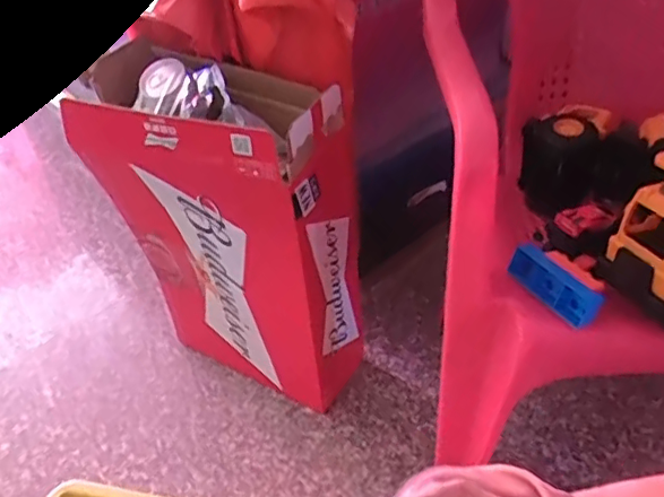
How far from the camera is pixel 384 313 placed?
105.2 cm

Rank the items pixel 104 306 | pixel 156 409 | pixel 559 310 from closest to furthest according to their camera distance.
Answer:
pixel 559 310
pixel 156 409
pixel 104 306

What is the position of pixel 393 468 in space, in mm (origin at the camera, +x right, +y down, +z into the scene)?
(81, 293, 852)

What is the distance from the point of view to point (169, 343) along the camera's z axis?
1034mm

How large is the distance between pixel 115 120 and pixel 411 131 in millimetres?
411

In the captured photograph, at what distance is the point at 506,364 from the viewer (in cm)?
60.5

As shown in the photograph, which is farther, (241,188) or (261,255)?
(261,255)

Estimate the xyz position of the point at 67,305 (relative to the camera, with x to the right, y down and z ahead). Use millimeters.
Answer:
(-452, 98, 1094)

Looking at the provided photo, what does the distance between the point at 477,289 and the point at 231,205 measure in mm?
271

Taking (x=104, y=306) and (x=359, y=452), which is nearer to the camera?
(x=359, y=452)

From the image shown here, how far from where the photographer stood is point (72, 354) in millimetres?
1024

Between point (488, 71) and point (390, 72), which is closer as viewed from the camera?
point (390, 72)

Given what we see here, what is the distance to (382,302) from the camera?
1.065 m

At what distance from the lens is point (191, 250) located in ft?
2.603

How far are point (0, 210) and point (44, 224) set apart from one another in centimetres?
13.4

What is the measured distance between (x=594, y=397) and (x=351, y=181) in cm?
50.6

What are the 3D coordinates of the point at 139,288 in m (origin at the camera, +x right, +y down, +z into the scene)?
(-0.345, 0.072, 1.148)

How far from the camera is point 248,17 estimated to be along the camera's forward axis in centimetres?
65.1

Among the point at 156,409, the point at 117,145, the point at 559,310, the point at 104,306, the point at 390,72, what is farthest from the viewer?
the point at 104,306

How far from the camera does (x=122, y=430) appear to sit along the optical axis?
0.913 m

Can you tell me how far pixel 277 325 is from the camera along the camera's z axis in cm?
81.7

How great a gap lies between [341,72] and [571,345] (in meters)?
0.350

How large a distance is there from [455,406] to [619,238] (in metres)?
0.229
